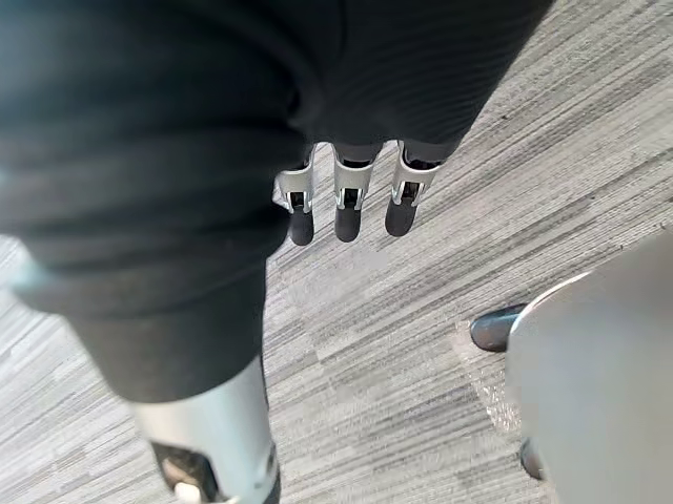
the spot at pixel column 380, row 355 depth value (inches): 24.1
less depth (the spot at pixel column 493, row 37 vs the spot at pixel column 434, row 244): spot at pixel column 493, row 37
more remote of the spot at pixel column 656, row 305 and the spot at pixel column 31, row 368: spot at pixel column 31, row 368
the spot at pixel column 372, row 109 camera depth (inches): 2.7
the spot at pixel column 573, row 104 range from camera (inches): 20.1
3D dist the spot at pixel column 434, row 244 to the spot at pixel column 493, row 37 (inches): 21.8
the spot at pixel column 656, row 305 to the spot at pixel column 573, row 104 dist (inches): 19.9
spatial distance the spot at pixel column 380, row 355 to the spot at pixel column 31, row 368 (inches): 48.4
